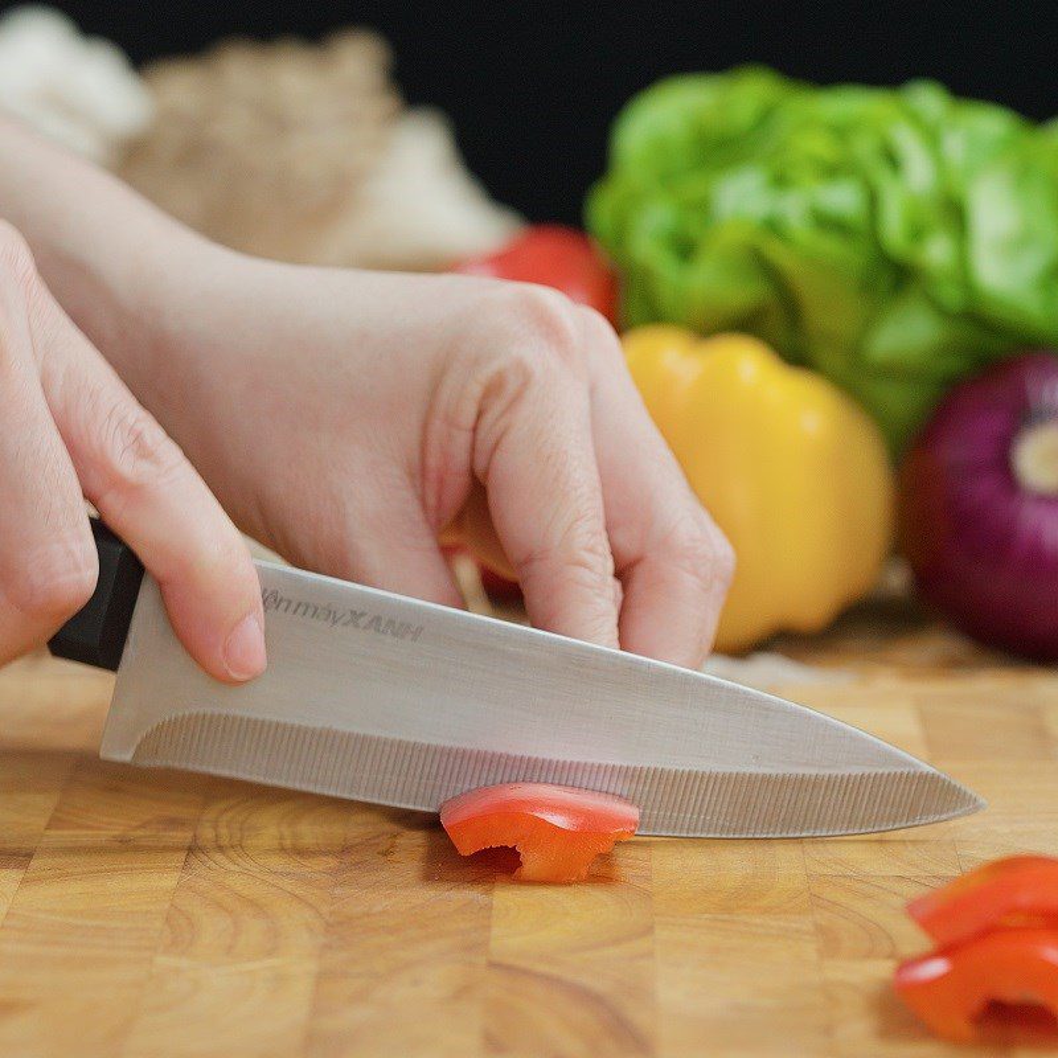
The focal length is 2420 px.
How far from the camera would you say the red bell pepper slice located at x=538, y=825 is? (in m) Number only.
0.469
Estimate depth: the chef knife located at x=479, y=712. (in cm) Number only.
48.5
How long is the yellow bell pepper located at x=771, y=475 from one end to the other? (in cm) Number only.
8.7
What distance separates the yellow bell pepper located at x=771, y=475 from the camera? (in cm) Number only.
64.7
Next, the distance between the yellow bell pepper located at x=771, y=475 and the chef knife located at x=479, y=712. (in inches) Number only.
7.3
